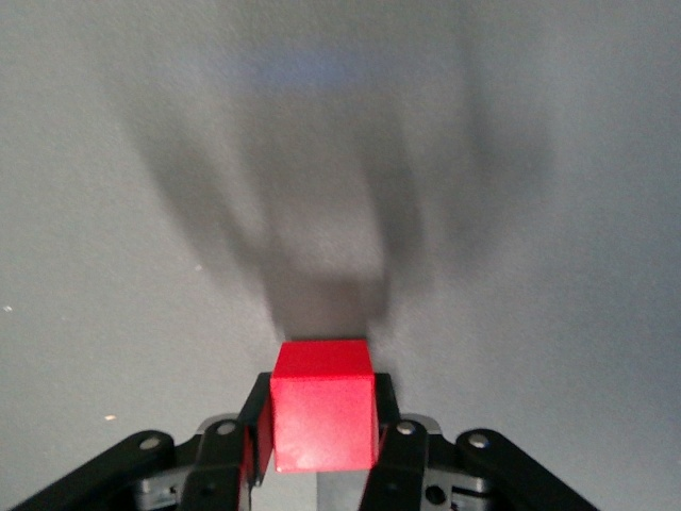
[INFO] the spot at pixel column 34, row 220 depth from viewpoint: 5.8 in
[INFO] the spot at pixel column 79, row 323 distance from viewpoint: 6.4 in
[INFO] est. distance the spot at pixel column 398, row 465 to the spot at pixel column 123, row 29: 5.7 in
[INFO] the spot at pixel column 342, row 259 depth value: 6.2 in
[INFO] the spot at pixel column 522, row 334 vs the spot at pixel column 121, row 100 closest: the spot at pixel column 121, row 100
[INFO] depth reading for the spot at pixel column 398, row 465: 3.7 in
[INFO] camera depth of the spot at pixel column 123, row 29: 4.9 in
